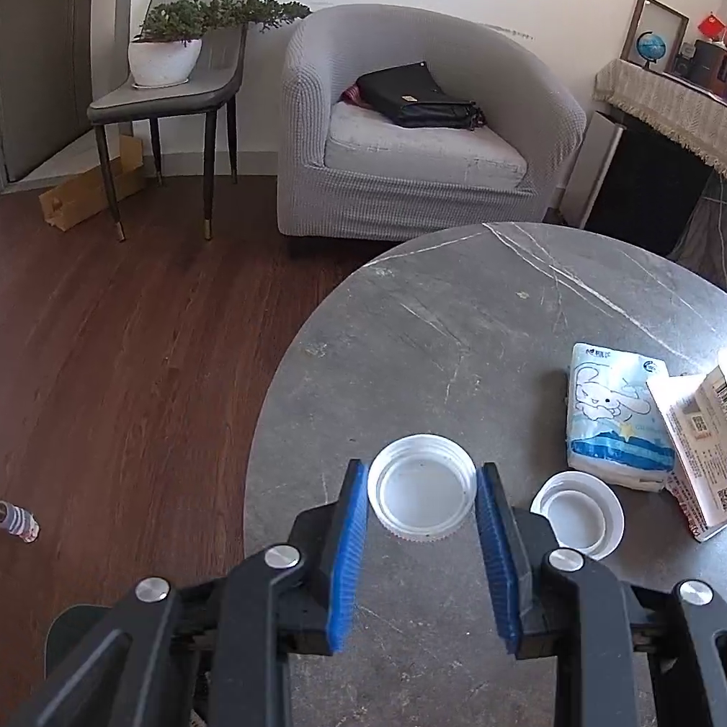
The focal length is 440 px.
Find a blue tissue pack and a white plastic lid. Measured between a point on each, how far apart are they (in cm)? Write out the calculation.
Blue tissue pack: at (613, 421), depth: about 18.5 cm
White plastic lid: at (422, 487), depth: about 12.1 cm
Offset across the image: about 8.7 cm
Depth offset = 18.5 - 12.1 = 6.4 cm
Straight-line distance = sqrt(offset across the image^2 + depth offset^2) = sqrt(8.7^2 + 6.4^2) = 10.8 cm
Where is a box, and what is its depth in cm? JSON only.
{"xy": [703, 440], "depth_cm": 17.1}
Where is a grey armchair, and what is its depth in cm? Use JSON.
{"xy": [413, 158], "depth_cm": 90.9}
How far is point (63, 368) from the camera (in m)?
0.741
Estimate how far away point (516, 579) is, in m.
0.073
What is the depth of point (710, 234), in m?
1.399
